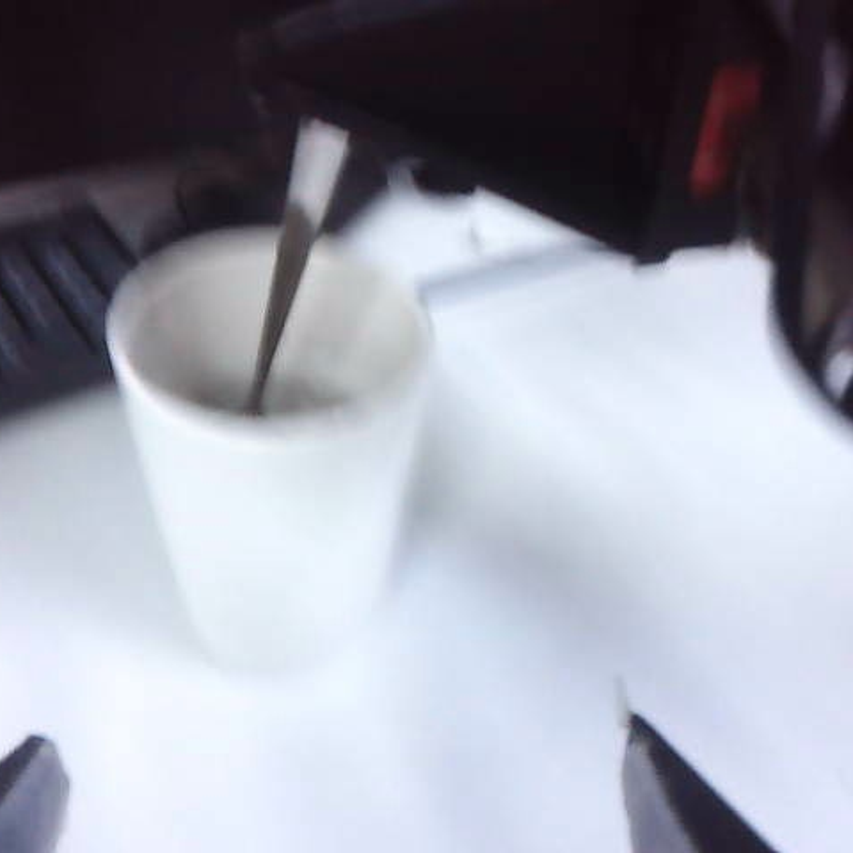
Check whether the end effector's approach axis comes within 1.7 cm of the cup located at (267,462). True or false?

false

